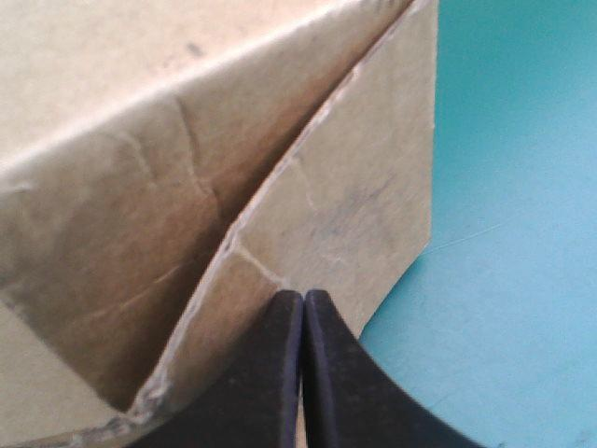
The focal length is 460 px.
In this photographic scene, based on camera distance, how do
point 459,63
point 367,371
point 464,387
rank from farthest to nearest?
point 459,63, point 464,387, point 367,371

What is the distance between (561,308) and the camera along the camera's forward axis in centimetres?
25.9

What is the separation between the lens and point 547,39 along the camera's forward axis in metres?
0.345

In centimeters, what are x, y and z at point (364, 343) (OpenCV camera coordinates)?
(3.8, 8.0, 26.3)

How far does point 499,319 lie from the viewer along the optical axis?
26.0 centimetres

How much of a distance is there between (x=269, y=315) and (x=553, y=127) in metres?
0.285

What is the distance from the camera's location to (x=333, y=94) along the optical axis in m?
0.110

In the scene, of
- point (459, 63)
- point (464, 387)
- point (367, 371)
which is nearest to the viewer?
point (367, 371)

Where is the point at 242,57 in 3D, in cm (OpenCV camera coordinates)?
(-1.0, -2.7, 8.6)

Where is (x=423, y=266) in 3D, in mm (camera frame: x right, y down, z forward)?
(76, 39, 280)

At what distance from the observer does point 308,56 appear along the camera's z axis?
0.099m

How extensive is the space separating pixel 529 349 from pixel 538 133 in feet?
0.472

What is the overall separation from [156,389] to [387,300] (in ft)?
0.647

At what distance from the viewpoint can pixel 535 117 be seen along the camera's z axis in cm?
31.7

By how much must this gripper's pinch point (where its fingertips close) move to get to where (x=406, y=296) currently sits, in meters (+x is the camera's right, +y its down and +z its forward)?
(0.063, 0.023, 0.150)

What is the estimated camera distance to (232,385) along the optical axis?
0.248 feet

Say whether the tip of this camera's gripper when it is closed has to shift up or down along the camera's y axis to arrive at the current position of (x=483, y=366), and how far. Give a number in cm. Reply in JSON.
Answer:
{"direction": "down", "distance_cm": 5.6}

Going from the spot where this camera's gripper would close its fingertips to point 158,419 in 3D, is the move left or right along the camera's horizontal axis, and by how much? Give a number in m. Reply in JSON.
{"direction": "left", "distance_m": 0.030}

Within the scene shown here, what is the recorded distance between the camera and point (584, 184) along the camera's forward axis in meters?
0.290

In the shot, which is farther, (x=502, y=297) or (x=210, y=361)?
(x=502, y=297)

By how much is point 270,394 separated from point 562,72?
0.344m

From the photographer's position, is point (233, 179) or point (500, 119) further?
point (500, 119)

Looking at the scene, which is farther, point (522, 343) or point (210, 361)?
point (522, 343)

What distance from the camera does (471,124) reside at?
12.68 inches

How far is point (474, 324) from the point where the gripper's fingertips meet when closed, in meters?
0.173

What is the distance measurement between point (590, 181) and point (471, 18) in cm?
15.8

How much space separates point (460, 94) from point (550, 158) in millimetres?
75
